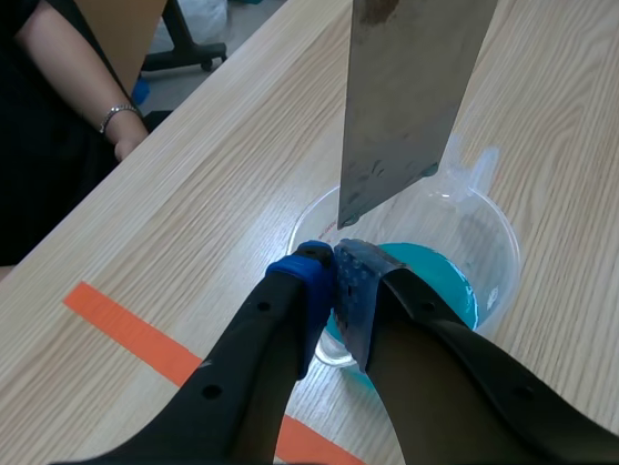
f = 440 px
- Depth of the spot at pixel column 422, row 209 from the viewer?
A. 321 millimetres
B. 160 millimetres
C. 226 millimetres
D. 113 millimetres
- C
- Tell me the distance from the viewpoint to the spot at pixel column 378, row 293.
A. 22 millimetres
B. 200 millimetres
C. 46 millimetres
D. 96 millimetres
- D
- What distance separates the spot at pixel column 254, row 404 from the camera?
A. 233 millimetres
B. 35 millimetres
C. 124 millimetres
D. 66 millimetres
- D
- Please give distance of the spot at pixel column 254, row 404 from the spot at pixel column 48, row 458.
A. 160 millimetres
B. 68 millimetres
C. 104 millimetres
D. 246 millimetres
- D
